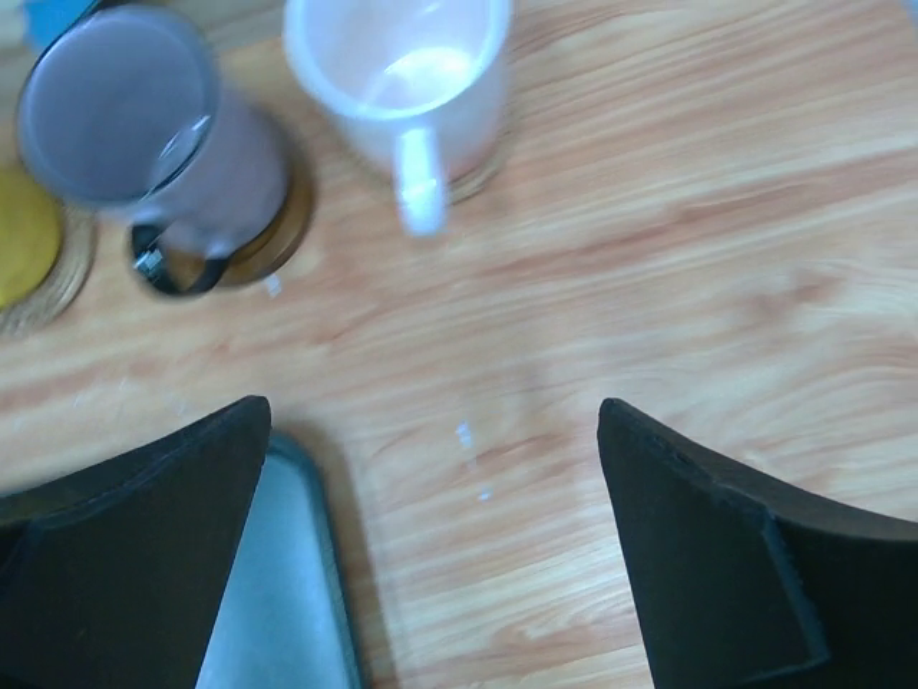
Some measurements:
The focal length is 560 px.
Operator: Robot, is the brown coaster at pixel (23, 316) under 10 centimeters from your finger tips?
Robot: No
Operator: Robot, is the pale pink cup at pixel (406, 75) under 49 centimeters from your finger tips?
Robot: Yes
